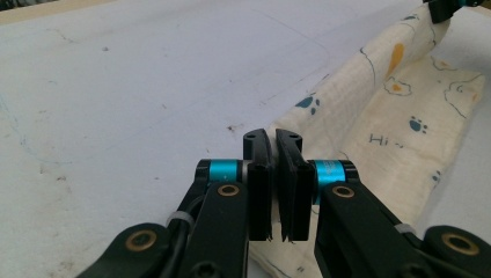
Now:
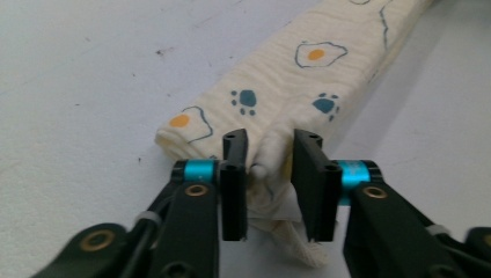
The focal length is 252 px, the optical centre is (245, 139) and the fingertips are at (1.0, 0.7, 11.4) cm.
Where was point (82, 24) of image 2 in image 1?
[159, 90]
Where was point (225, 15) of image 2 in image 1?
[289, 93]
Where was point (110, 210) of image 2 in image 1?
out of view
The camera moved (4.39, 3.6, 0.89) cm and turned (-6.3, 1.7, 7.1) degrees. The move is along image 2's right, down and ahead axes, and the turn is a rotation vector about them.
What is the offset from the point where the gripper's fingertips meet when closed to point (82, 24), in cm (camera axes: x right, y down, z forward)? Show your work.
Match in image 1: (159, 90)
Lens distortion: small
With the camera's turn undone = (159, 90) rotated by (6.3, -1.7, -7.1) degrees = (141, 72)
Parallax in x = 141 - 82 = 59 px
Pixels from centre = 141 - 245 = -104 px
Depth = (focal length × move right - pixels from centre × move ahead) / parallax = (252 × 4.39 - (-104) × 0.89) / 59 = (1106.28 - (-92.56)) / 59 = 1198.84 / 59 = 20.3 cm
Right of the camera ≈ -13.3 cm
Down from the camera ≈ -9.3 cm
From the fingertips = (right, down, depth) - fingertips = (-13.3, -9.3, 20.3) - (1.0, 0.7, 11.4) = (-14.3, -10.0, 8.9) cm
Would closing now pinch that exact spot? no
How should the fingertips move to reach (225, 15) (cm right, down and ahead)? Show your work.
Match in image 1: (289, 93)
Lens distortion: small
With the camera's turn undone = (289, 93) rotated by (6.3, -1.7, -7.1) degrees = (275, 59)
Parallax in x = 275 - 225 = 50 px
Pixels from centre = 275 - 245 = 30 px
Depth = (focal length × move right - pixels from centre × move ahead) / parallax = (252 × 4.39 - 30 × 0.89) / 50 = (1106.28 - 26.7) / 50 = 1079.58 / 50 = 21.6 cm
Right of the camera = (x - centre x) × depth / focal length = (225 - 245) × 21.6 / 252 = -1.7 cm
Down from the camera = (y - centre y) × depth / focal length = (15 - 139) × 21.6 / 252 = -10.6 cm
From the fingertips = (right, down, depth) - fingertips = (-1.7, -10.6, 21.6) - (1.0, 0.7, 11.4) = (-2.7, -11.3, 10.2) cm
Would closing now pinch that exact spot? no
